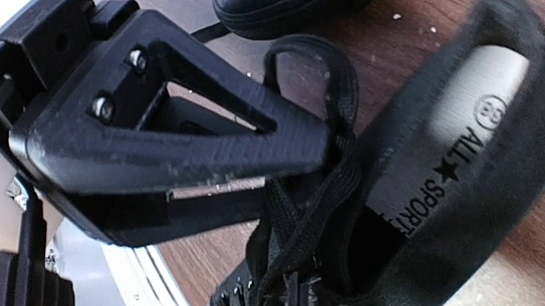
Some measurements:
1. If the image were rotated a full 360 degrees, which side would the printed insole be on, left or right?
right
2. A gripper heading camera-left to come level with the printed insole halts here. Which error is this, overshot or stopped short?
overshot
